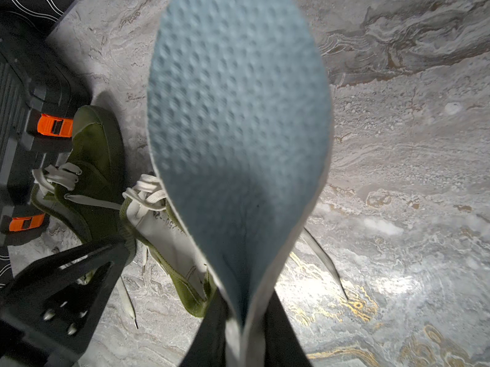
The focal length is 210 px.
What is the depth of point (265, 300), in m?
0.076
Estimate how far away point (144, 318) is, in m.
0.363
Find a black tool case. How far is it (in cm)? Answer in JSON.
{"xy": [25, 93], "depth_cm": 33.3}
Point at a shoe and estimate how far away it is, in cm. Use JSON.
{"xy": [148, 217], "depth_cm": 28.2}
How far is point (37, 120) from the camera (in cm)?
34.3
